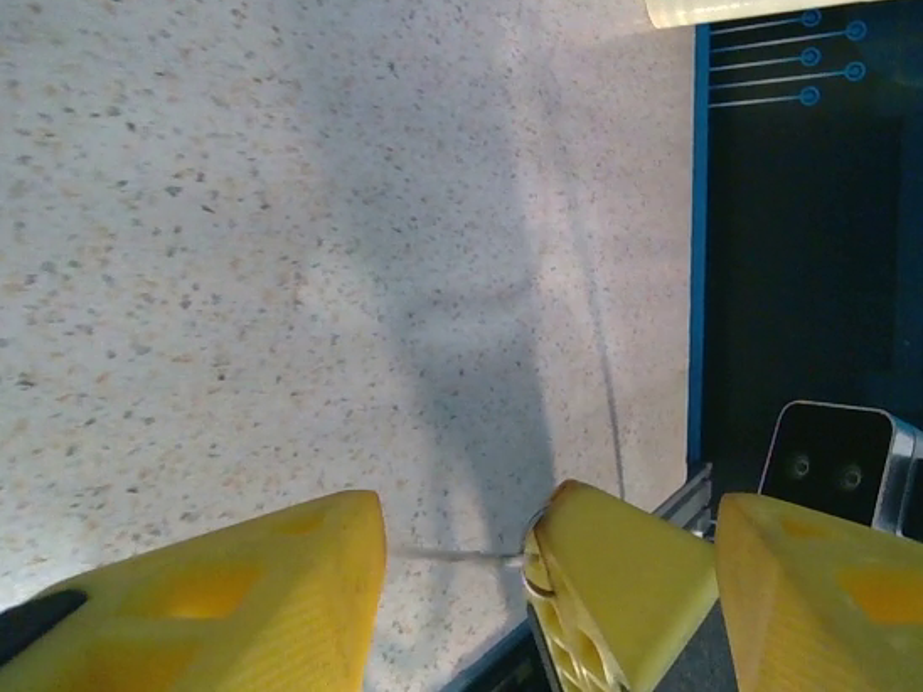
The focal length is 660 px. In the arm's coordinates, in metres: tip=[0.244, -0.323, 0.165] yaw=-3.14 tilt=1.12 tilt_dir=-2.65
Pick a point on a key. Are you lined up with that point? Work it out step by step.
Key: at (455, 556)
Going straight down, the gripper lands at: (36, 408)
Error right in the image ~ 0.175 m
Error up in the image ~ -0.106 m
Image right, in the arm's axes = (cos(yaw), sin(yaw)) = (cos(-3.14), sin(-3.14)) = (-1.000, -0.002)
Image up, in the arm's axes = (-sin(yaw), cos(yaw)) = (0.002, -1.000)
Move = error right * image right + error up * image up = 0.175 * (-1.000, -0.002) + (-0.106) * (0.002, -1.000) = (-0.175, 0.106) m
New position = tip + move = (0.244, -0.323) + (-0.175, 0.106) = (0.069, -0.217) m
Length of the move = sqrt((-0.175)**2 + 0.106**2) = 0.205 m
Lined up (within 0.02 m)? 0.205 >= 0.02, so no
